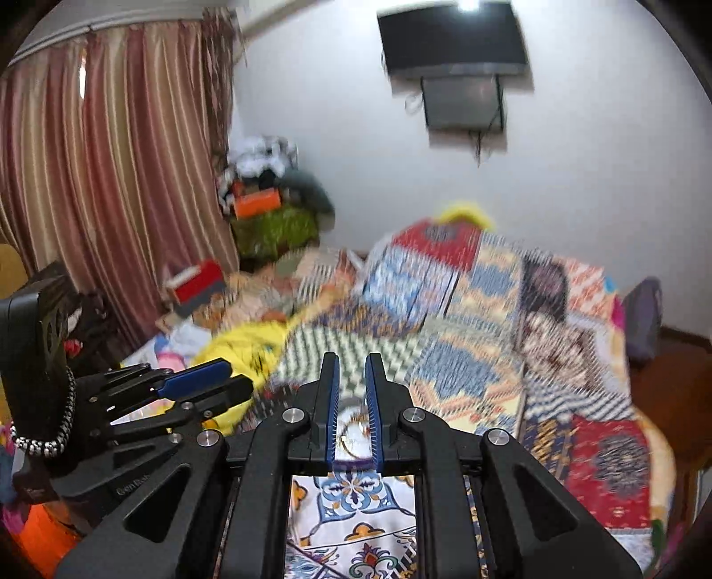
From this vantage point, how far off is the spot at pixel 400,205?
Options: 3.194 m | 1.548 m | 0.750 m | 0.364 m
1.548 m

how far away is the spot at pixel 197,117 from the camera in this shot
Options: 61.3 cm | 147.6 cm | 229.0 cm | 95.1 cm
147.6 cm

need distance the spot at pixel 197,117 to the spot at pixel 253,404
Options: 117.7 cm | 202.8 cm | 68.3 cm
202.8 cm

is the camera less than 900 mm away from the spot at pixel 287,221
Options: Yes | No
No

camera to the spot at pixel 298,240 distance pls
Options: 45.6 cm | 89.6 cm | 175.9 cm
175.9 cm

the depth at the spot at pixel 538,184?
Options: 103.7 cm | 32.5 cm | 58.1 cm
103.7 cm

